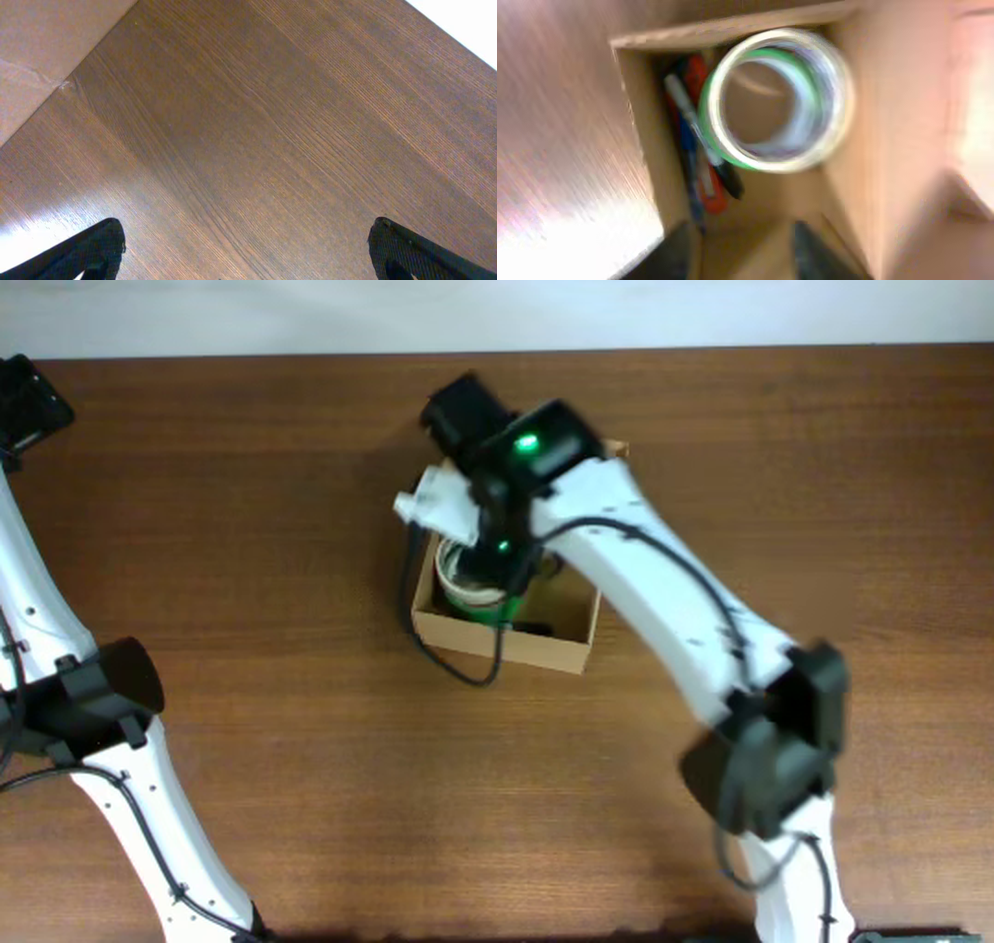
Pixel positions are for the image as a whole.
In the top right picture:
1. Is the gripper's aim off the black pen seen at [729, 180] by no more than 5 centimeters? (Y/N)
N
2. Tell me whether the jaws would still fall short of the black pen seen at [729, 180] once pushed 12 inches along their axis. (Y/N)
N
